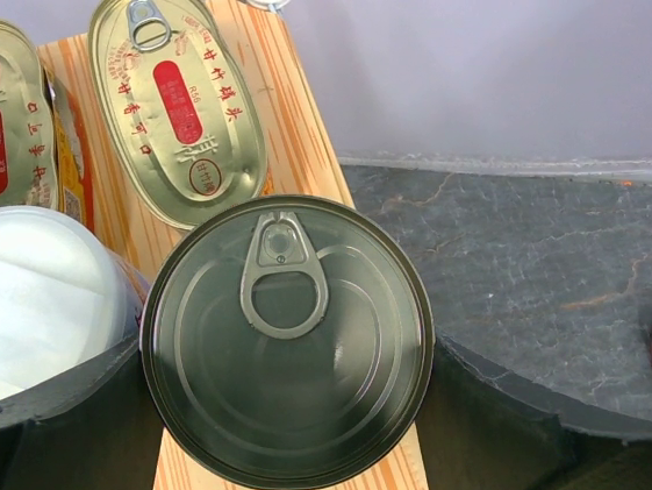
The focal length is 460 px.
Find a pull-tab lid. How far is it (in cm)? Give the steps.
Position in the image: (287, 334)
Endpoints: (287, 197), (287, 489)
Apparent size = 489 - 197 = 292 px
Physical size ≈ 7.2 cm
Depth = focal length × physical size / apparent size = 460 × 7.2 / 292 = 11.3 cm
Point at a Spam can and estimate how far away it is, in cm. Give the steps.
Position in the image: (176, 101)
Endpoints: (109, 130), (242, 75)
Apparent size = √((242 - 109)² + (130 - 75)²) = 144 px
Physical size ≈ 7.1 cm
Depth = focal length × physical size / apparent size = 460 × 7.1 / 144 = 22.7 cm
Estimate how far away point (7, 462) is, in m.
0.060
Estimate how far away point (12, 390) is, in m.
0.116
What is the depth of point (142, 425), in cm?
11.2
